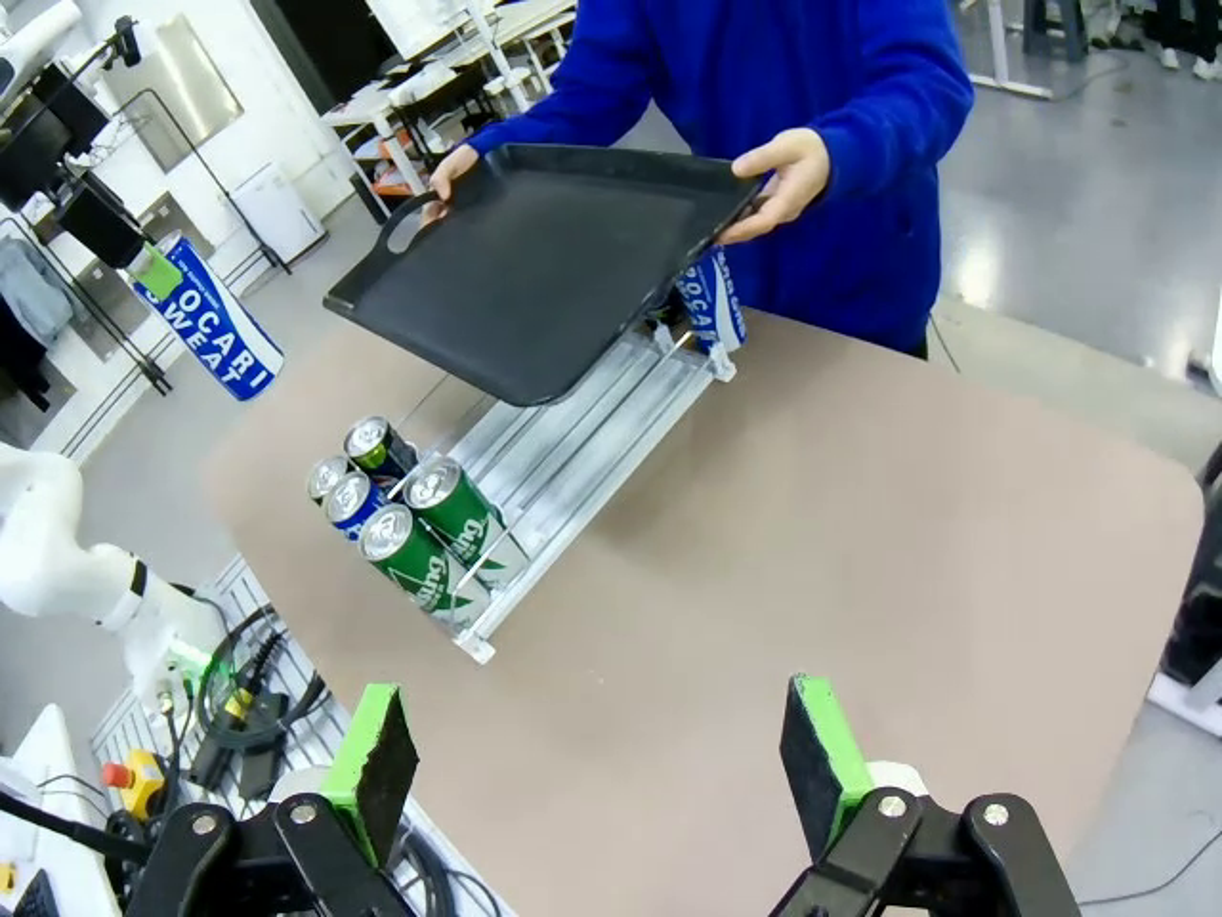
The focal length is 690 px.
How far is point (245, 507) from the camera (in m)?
0.875
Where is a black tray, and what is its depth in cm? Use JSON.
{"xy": [558, 243], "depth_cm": 59.7}
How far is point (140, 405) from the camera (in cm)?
361.4
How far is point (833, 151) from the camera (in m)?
0.494
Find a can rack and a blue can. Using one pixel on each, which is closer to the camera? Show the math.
Can rack: at (548, 463), depth ≈ 69.8 cm
Blue can: at (354, 501), depth ≈ 55.7 cm
Compare the depths: 55.7 < 69.8
Closer: blue can
